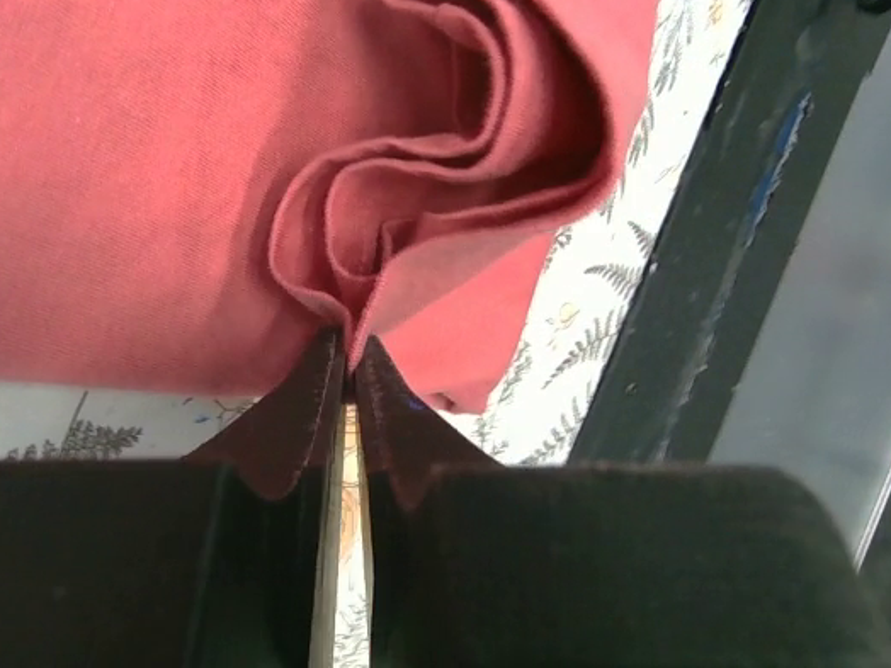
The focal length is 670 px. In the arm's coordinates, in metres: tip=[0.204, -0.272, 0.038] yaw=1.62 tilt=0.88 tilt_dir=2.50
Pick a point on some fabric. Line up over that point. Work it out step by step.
Fabric: at (174, 114)
Spot straight below the gripper: (310, 327)
Offset right in the image ≈ -0.032 m
Offset up in the image ≈ 0.051 m
Image right, in the arm's axes = (cos(yaw), sin(yaw)) = (cos(1.62), sin(1.62)) = (-0.049, 0.999)
Image up, in the arm's axes = (-sin(yaw), cos(yaw)) = (-0.999, -0.049)
Move = offset right · image right + offset up · image up = -0.032 · (-0.049, 0.999) + 0.051 · (-0.999, -0.049) = (-0.049, -0.034) m
Target = tip + move = (0.204, -0.272) + (-0.049, -0.034) = (0.155, -0.306) m
Distance to move = √((-0.049)² + (-0.034)²) = 0.060 m
Already lined up (within 0.02 m)? 0.060 ≥ 0.02, so no
